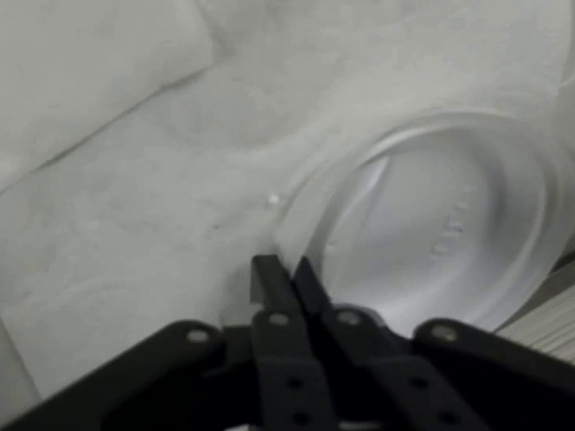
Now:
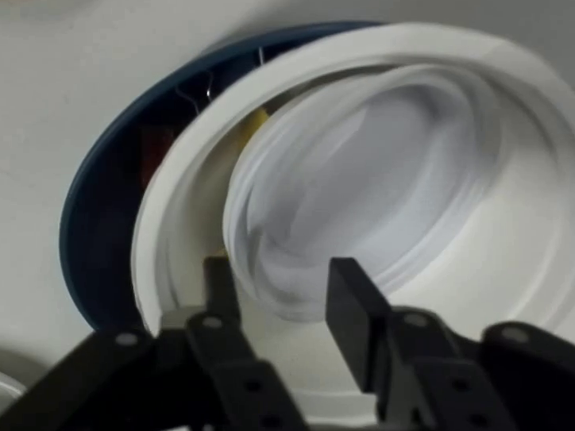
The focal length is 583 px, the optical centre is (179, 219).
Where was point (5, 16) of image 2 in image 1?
out of view
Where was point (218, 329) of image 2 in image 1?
on the gripper
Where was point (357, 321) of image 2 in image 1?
on the gripper
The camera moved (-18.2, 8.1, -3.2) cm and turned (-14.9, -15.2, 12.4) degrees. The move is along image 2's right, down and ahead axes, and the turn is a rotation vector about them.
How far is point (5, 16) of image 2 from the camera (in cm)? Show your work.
In image 1: out of view, so can't triangulate
Estimated depth ≈ 21.4 cm
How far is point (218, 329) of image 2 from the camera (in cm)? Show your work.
In image 1: it moves with the camera, so can't triangulate
Estimated depth ≈ 12.4 cm
